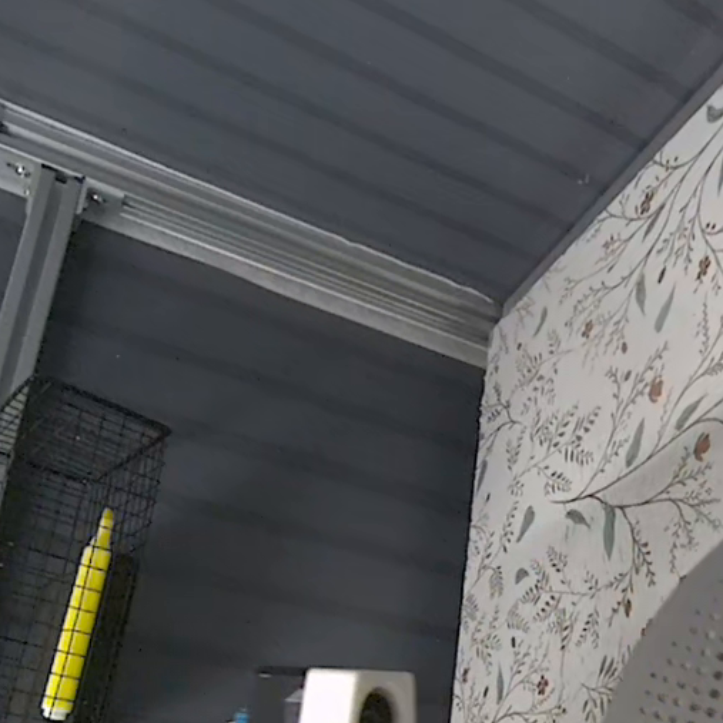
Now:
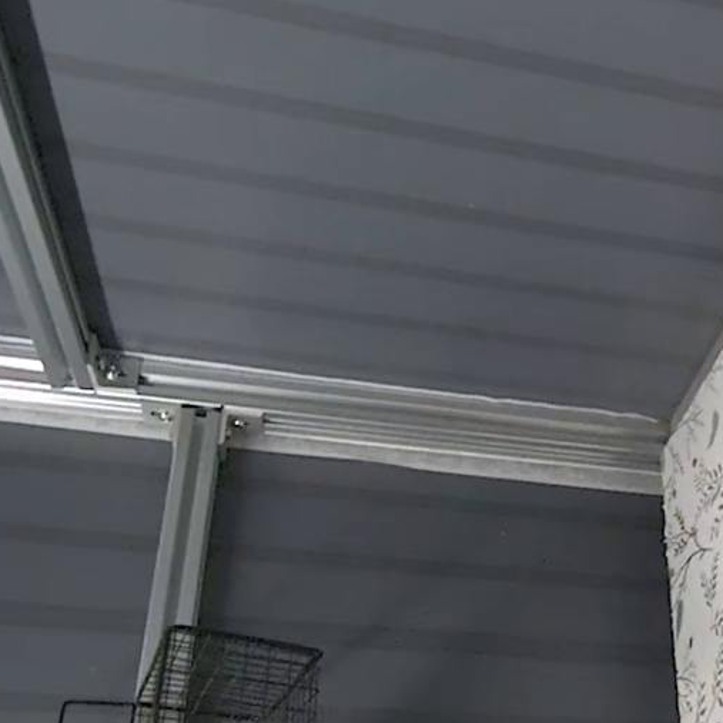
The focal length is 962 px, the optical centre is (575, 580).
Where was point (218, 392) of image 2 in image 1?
[81, 163]
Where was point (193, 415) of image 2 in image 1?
[52, 178]
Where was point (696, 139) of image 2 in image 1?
[575, 69]
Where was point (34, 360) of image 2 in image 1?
out of view
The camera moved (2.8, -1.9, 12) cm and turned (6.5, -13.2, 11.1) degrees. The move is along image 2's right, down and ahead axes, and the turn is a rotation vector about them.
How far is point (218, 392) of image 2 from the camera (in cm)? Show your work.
Same point in image 1: (81, 163)
Lens distortion: small, but non-square pixels can throw off triangulation
Depth by eye ~ 74.5 cm
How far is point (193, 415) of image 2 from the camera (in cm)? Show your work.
Same point in image 1: (52, 178)
Lens distortion: small, but non-square pixels can throw off triangulation
Depth by eye ~ 73.7 cm
